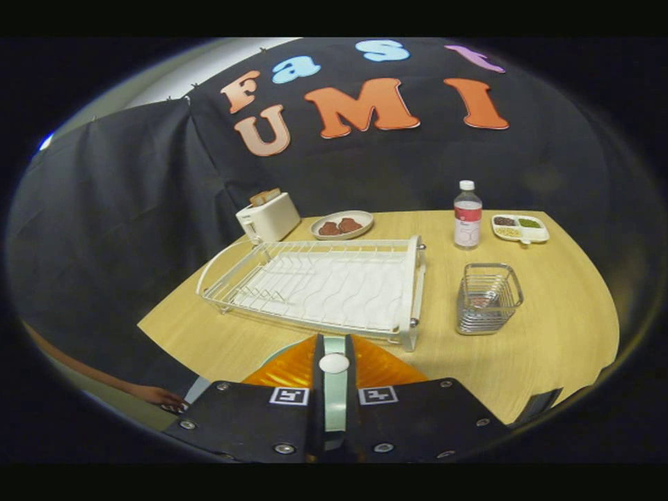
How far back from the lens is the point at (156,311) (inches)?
21 inches.

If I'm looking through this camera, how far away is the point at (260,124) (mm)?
700 millimetres.

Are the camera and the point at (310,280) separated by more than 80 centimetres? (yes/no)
No.

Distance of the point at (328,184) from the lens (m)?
0.77 metres.

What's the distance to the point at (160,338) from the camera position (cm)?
43 centimetres.

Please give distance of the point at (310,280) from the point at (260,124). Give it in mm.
690 millimetres.

